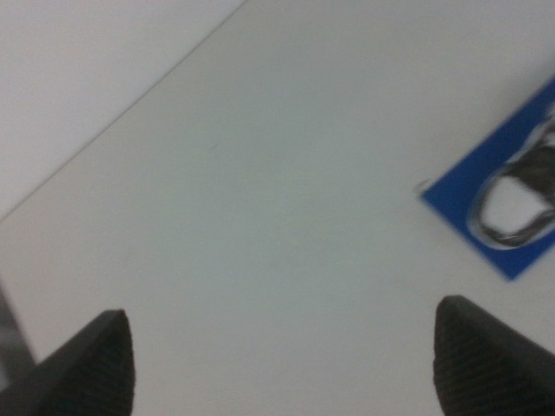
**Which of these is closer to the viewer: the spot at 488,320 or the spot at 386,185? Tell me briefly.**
Going with the spot at 488,320.

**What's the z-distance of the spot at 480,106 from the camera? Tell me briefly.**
Around 46.6 cm.

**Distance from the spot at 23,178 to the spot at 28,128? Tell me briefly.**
Just about 7.5 cm.

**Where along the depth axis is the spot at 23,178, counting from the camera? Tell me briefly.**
Looks like 57.9 cm.

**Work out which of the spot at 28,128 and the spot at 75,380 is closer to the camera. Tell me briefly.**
Looks like the spot at 75,380.

